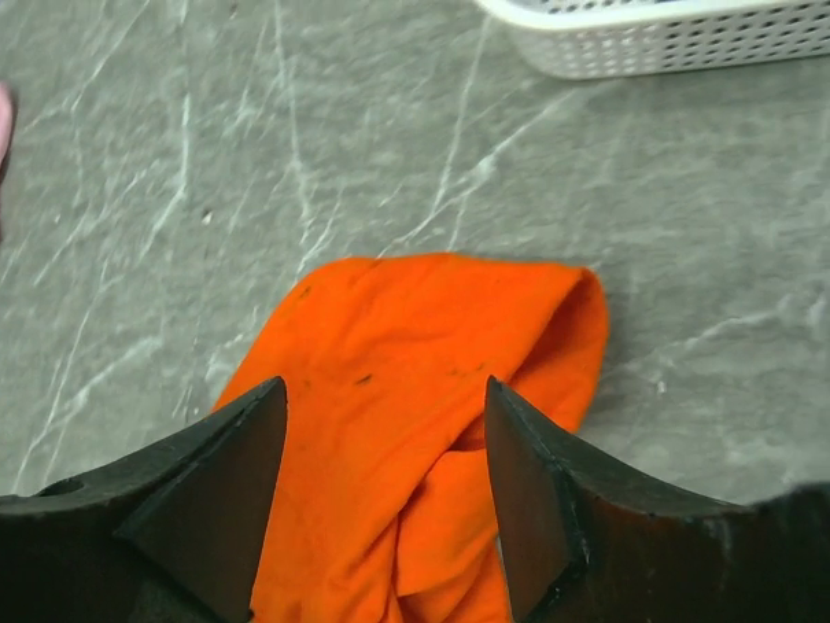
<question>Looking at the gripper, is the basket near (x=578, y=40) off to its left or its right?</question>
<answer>Right.</answer>
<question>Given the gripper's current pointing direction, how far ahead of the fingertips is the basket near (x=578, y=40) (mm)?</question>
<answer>The basket near (x=578, y=40) is 243 millimetres ahead.</answer>
